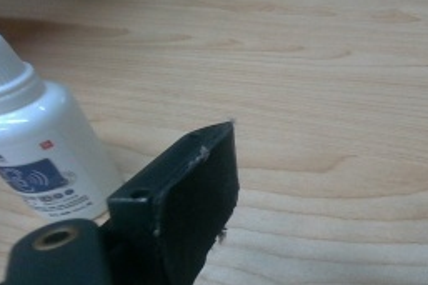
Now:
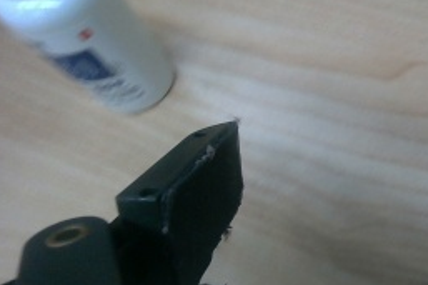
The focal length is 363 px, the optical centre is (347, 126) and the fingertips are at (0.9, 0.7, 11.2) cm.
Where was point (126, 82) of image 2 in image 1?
[74, 193]
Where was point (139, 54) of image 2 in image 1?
[92, 165]
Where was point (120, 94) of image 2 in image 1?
[66, 205]
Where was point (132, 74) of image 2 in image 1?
[82, 184]
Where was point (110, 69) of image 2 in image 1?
[61, 179]
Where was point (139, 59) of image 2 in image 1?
[91, 169]
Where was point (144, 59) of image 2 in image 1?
[96, 169]
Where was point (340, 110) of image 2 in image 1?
[283, 202]
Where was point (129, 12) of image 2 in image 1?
[89, 128]
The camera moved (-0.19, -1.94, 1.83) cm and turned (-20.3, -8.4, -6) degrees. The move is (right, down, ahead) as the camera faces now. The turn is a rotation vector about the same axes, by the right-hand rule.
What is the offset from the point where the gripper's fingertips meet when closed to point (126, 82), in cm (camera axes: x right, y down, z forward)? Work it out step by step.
In image 1: (74, 193)
Lens distortion: small
With the camera's turn undone = (74, 193) rotated by (20.3, 8.4, 6) degrees = (149, 39)
Disparity in y = 39 - 82 = -43 px
Pixels from centre = 39 - 126 = -87 px
Depth = (focal length * move down - pixels from centre * move ahead) / disparity = (363 * (-1.94) - (-87) * 1.83) / (-43) = (-704.22 - (-159.21)) / (-43) = -545.01 / (-43) = 12.7 cm
Right of the camera = (x - centre x) * depth / focal length = (126 - 347) * 12.7 / 363 = -7.7 cm
Down from the camera = (y - centre y) * depth / focal length = (82 - 126) * 12.7 / 363 = -1.5 cm
Offset = (right, down, depth) - fingertips = (-7.7, -1.5, 12.7) - (0.9, 0.7, 11.2) = (-8.6, -2.2, 1.5) cm
Between the fingers? no
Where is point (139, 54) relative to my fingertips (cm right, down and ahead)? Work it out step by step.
In image 1: (92, 165)
Lens distortion: small
With the camera's turn undone = (92, 165) rotated by (20.3, 8.4, 6) degrees = (161, 13)
Disparity in y = 13 - 54 = -41 px
Pixels from centre = 13 - 126 = -113 px
Depth = (focal length * move down - pixels from centre * move ahead) / disparity = (363 * (-1.94) - (-113) * 1.83) / (-41) = (-704.22 - (-206.79)) / (-41) = -497.43 / (-41) = 12.1 cm
Right of the camera = (x - centre x) * depth / focal length = (139 - 347) * 12.1 / 363 = -6.9 cm
Down from the camera = (y - centre y) * depth / focal length = (54 - 126) * 12.1 / 363 = -2.4 cm
Offset = (right, down, depth) - fingertips = (-6.9, -2.4, 12.1) - (0.9, 0.7, 11.2) = (-7.8, -3.1, 0.9) cm
Between the fingers? no
